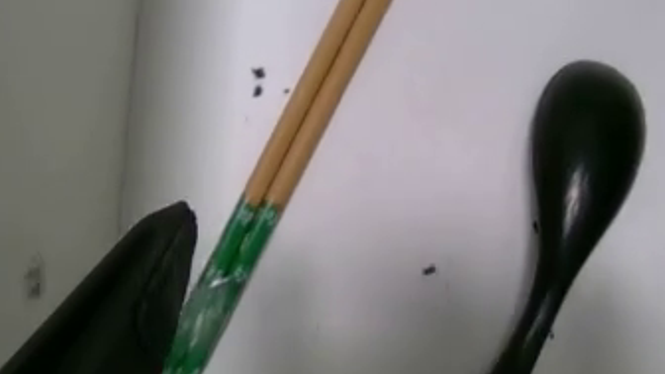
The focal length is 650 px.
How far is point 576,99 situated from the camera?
0.652ft

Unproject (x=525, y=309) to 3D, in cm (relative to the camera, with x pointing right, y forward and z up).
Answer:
(6.4, 20.6, -4.1)

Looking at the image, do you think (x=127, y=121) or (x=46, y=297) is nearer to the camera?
(x=46, y=297)

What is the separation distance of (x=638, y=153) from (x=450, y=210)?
0.063 metres

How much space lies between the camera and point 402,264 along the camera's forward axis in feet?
0.700

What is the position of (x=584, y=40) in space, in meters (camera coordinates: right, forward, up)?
(0.083, 0.208, 0.048)

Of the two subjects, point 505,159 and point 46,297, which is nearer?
point 46,297

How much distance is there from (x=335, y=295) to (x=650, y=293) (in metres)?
0.106

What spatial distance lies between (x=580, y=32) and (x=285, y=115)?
101mm

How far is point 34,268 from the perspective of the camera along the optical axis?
16.7cm

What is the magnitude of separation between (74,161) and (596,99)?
0.155m

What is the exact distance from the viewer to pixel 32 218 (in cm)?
16.7

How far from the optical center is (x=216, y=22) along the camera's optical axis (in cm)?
22.7

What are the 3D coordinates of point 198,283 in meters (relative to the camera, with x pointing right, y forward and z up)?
(-0.045, 0.222, -0.033)

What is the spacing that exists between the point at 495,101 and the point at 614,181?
1.81 inches

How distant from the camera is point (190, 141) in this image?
0.225 meters

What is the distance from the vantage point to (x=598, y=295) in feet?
0.675

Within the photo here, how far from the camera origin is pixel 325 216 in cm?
21.9

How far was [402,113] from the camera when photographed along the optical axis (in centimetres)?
21.5

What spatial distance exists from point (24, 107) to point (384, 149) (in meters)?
0.105
